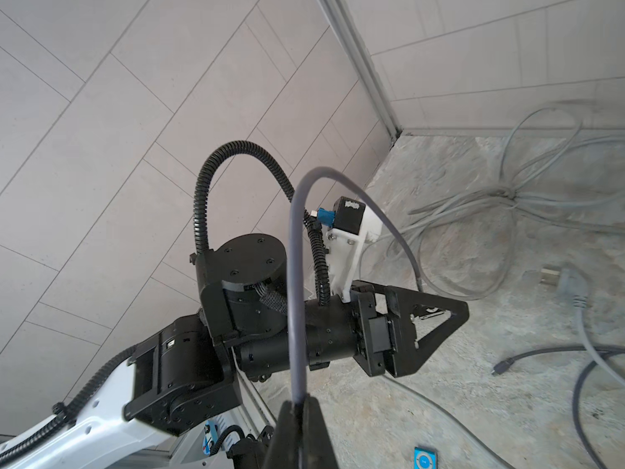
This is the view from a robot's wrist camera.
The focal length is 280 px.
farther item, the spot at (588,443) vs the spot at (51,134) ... the spot at (51,134)
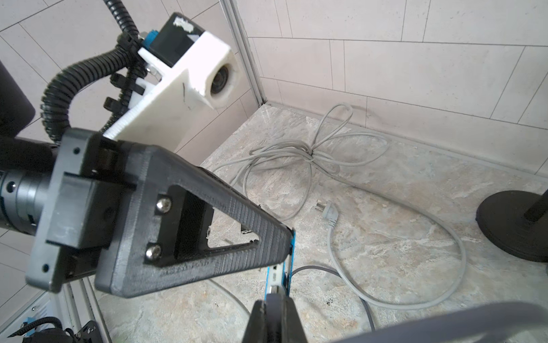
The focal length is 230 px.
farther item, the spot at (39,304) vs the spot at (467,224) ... the spot at (39,304)
